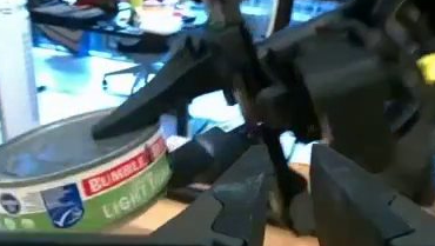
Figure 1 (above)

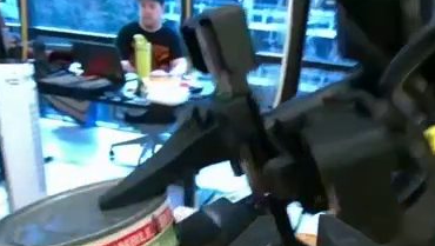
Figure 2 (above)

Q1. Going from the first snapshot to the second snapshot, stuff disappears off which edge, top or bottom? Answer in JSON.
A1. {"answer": "bottom"}

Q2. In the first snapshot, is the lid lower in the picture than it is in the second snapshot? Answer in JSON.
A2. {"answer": "no"}

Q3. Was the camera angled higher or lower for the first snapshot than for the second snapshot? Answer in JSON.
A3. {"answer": "lower"}

